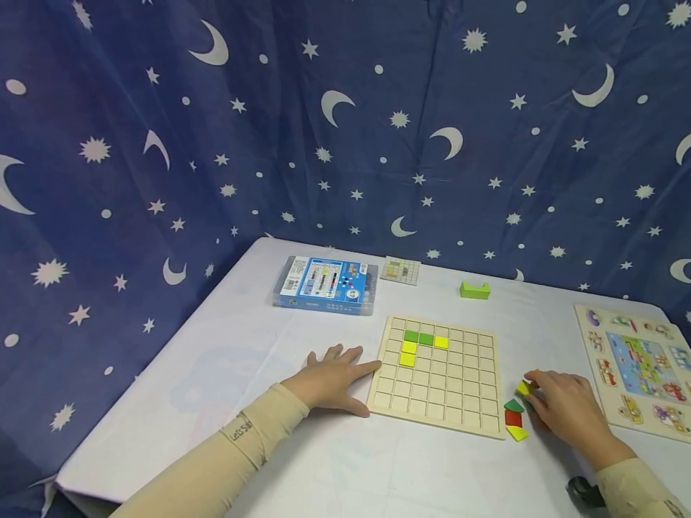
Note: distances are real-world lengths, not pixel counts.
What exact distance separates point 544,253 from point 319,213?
1.748 ft

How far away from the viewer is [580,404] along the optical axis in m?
0.452

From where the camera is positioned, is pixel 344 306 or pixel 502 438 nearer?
pixel 502 438

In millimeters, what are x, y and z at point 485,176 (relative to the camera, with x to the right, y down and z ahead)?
(274, -180, 646)

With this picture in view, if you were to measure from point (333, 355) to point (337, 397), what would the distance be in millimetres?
93

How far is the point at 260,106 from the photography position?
650mm

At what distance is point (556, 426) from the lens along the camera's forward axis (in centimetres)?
45.2

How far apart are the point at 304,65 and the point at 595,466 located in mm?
765

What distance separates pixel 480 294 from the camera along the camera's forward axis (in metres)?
0.745

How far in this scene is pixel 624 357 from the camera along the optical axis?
2.060 feet

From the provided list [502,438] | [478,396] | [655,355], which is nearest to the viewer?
[502,438]

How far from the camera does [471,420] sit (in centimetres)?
53.0

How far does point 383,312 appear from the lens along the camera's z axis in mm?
711

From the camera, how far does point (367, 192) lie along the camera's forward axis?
0.727m

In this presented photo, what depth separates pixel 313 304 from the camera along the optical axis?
2.276 ft

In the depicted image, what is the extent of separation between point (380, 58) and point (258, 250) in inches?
20.70

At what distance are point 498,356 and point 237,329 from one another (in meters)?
0.493

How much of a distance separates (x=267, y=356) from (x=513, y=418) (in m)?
0.428

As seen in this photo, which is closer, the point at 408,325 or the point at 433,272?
the point at 408,325

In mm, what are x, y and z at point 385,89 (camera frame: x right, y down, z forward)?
(67, -312, 568)

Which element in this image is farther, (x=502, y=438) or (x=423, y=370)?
(x=423, y=370)

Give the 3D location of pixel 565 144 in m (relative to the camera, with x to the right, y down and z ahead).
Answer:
(0.395, -0.230, 0.579)

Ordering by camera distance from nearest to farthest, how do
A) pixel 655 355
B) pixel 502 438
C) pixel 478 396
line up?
1. pixel 502 438
2. pixel 478 396
3. pixel 655 355
